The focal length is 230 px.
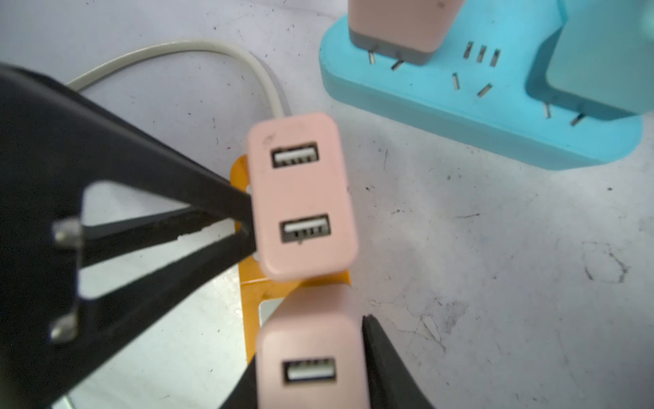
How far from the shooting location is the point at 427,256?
5.05 inches

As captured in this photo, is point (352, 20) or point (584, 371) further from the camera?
point (584, 371)

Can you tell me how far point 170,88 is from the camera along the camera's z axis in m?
0.152

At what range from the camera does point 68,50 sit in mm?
161

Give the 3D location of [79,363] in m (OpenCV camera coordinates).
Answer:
(-0.056, 0.036, 0.053)

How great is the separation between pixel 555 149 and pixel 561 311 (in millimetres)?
81

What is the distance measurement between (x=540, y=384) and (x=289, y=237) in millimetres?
155

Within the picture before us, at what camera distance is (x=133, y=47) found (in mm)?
158

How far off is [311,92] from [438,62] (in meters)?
0.073

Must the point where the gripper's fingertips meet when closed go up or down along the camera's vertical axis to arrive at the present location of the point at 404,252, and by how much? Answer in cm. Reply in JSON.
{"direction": "up", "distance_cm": 2.2}

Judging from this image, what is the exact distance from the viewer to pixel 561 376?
0.117m

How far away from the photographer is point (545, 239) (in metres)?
0.127

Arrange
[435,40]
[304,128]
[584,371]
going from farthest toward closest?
[584,371] > [435,40] > [304,128]

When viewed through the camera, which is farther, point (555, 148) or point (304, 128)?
point (555, 148)

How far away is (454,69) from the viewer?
10.9 centimetres

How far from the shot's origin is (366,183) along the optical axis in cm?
13.6

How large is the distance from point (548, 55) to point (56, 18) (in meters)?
0.302

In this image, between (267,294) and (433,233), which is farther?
(433,233)

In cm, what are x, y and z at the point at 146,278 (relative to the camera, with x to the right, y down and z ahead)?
(-5.5, 2.4, 7.2)

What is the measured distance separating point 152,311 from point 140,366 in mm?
98

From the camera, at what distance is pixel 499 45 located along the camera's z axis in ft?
0.349

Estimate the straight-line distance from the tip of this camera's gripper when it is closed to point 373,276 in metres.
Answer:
0.045

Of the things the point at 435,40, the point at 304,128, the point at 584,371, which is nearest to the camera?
the point at 304,128

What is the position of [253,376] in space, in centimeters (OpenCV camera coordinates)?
(-1.9, 4.6, 6.3)

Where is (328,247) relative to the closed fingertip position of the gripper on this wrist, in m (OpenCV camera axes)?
(0.002, -0.039, -0.039)

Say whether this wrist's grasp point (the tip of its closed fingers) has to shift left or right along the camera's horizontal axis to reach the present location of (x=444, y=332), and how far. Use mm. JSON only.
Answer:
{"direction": "right", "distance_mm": 66}

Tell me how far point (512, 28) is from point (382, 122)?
0.069 metres
